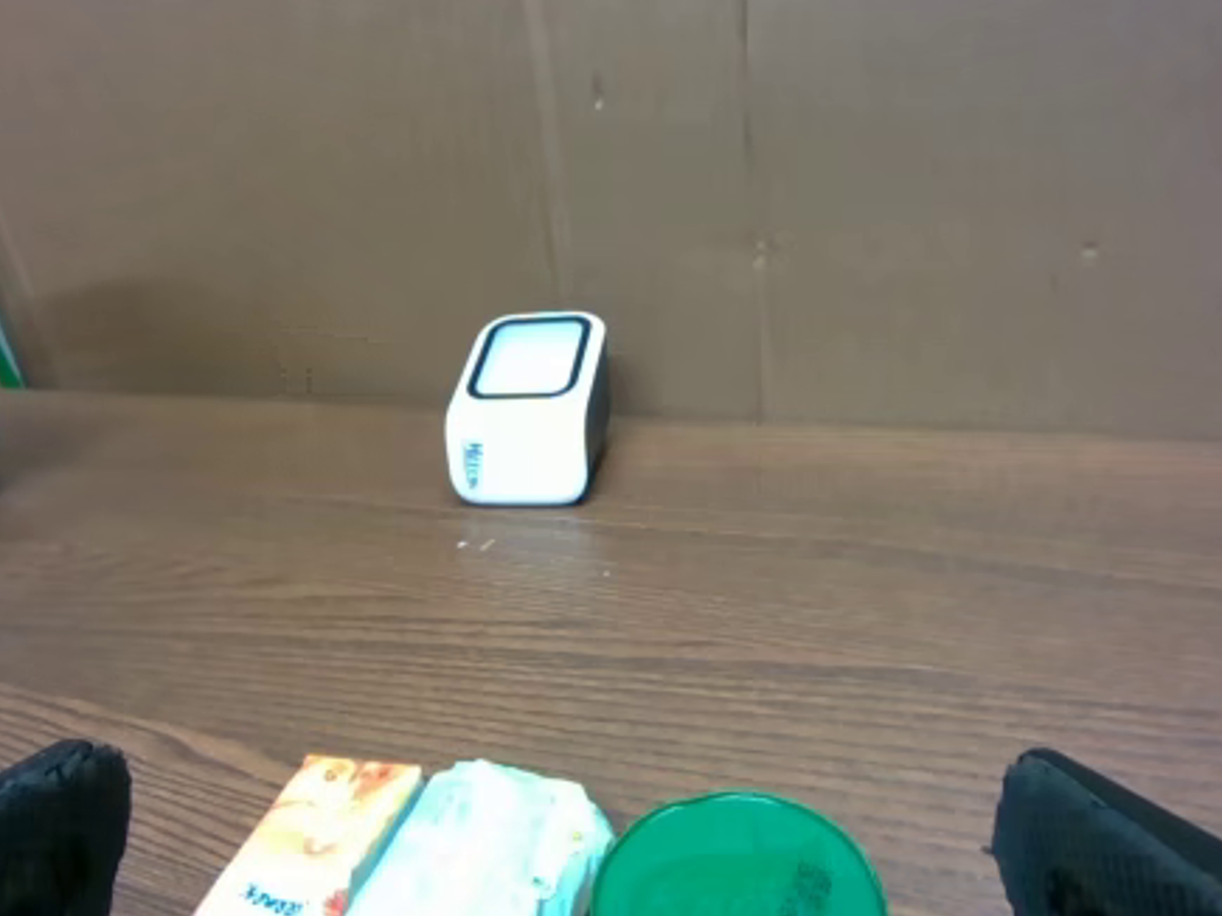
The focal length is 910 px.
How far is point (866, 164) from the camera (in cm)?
54.4
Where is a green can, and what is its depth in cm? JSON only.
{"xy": [737, 883], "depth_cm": 20.5}
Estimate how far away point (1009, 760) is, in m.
0.335
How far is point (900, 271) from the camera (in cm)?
56.3
